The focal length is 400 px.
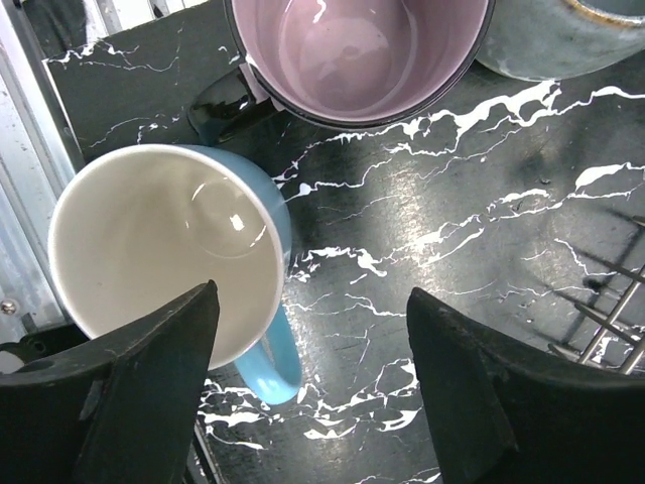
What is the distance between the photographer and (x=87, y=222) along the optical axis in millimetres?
143

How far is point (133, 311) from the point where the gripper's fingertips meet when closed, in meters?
0.074

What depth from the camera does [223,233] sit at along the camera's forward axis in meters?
0.234

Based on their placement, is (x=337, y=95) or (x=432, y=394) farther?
(x=337, y=95)

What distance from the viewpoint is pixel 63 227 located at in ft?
0.440

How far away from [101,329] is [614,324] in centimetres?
27.9

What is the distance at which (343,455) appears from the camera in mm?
275

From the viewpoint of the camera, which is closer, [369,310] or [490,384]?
[490,384]

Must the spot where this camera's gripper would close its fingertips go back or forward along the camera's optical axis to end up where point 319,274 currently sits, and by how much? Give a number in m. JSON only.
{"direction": "forward", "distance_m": 0.093}

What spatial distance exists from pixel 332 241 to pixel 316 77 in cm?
9.2

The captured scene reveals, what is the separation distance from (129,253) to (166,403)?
91mm

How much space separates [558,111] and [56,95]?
280mm

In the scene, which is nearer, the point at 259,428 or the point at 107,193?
the point at 107,193

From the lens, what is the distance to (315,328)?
0.825 ft

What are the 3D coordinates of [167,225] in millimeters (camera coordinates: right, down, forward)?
(-78, -10, 209)

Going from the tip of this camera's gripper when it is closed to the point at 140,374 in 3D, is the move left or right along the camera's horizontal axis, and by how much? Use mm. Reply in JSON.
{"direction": "left", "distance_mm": 36}

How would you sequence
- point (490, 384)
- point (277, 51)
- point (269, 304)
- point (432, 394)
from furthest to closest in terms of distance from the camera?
point (277, 51)
point (269, 304)
point (432, 394)
point (490, 384)

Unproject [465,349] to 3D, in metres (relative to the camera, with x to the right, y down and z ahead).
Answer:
(0.035, 0.024, 0.091)

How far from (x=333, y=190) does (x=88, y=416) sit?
181mm

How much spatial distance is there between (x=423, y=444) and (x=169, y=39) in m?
0.299

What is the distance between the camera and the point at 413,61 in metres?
0.200

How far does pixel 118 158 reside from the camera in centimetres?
12.7

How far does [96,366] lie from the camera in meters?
0.073

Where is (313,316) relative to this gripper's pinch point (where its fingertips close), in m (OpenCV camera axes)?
(0.001, 0.026, 0.100)

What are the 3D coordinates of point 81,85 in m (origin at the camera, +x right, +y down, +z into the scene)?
(-0.132, -0.090, 0.219)

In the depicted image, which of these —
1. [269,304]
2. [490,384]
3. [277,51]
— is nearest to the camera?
[490,384]

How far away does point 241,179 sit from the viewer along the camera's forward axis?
5.05 inches
